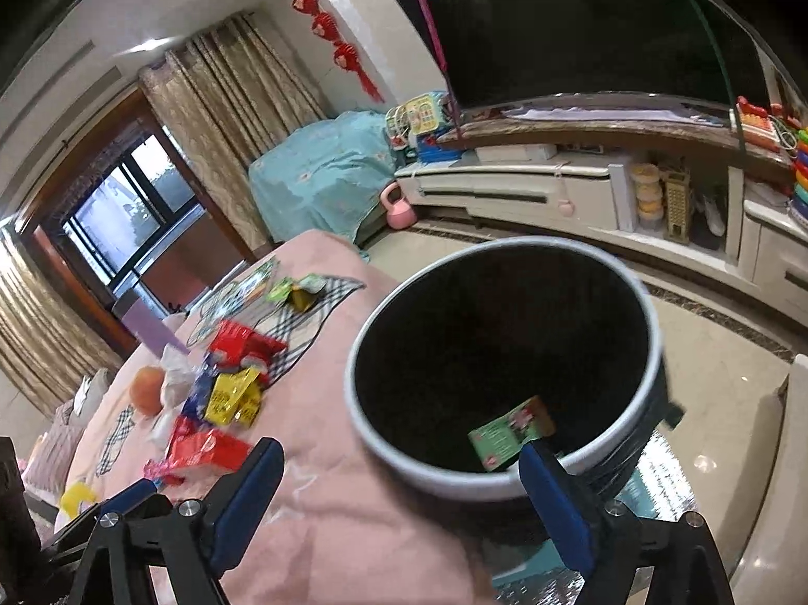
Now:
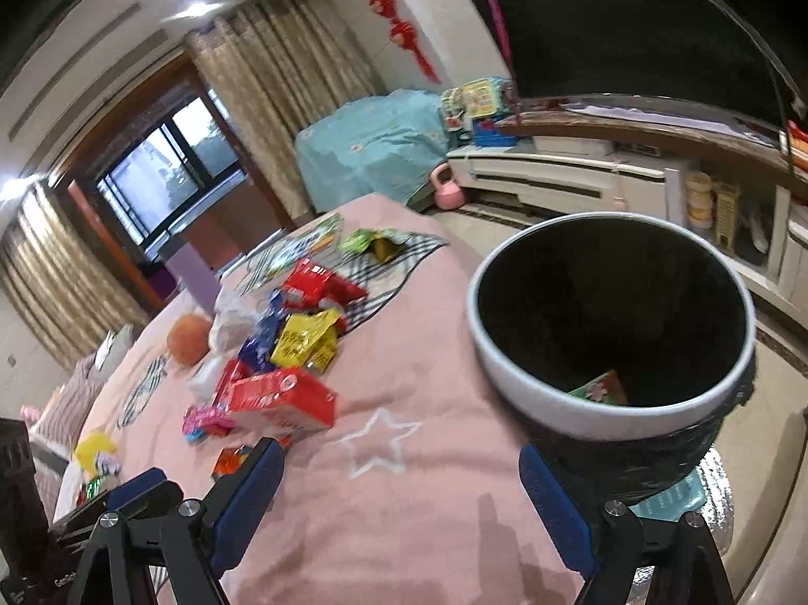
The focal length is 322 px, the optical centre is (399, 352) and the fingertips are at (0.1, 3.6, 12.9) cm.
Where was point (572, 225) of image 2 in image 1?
[470, 260]
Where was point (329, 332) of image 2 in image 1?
[250, 388]
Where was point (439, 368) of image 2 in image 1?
[333, 423]
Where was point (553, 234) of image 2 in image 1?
[449, 272]
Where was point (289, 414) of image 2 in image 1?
[217, 469]
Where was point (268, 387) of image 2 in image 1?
[198, 447]
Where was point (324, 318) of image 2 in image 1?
[246, 376]
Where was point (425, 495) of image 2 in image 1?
[318, 540]
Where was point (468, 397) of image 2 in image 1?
[352, 453]
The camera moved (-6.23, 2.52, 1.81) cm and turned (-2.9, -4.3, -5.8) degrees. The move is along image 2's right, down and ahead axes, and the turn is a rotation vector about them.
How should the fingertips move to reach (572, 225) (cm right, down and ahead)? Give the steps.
Match in image 1: (470, 260)
Lens distortion: too large to triangulate
Estimated depth ≈ 23.0 cm
Right of the camera ≈ 14.7 cm
Down from the camera ≈ -10.8 cm
From the fingertips = (right, down, depth) - fingertips = (14.7, -10.8, 23.0) - (0.1, 3.6, 12.9) = (14.6, -14.4, 10.1) cm
Is that point where the fingertips would close? no
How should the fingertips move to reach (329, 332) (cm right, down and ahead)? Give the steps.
Match in image 1: (250, 388)
Lens distortion: too large to triangulate
Estimated depth ≈ 29.3 cm
Right of the camera ≈ -6.5 cm
Down from the camera ≈ -1.9 cm
From the fingertips = (right, down, depth) - fingertips = (-6.5, -1.9, 29.3) - (0.1, 3.6, 12.9) = (-6.6, -5.5, 16.4) cm
Is that point where the fingertips would close? no
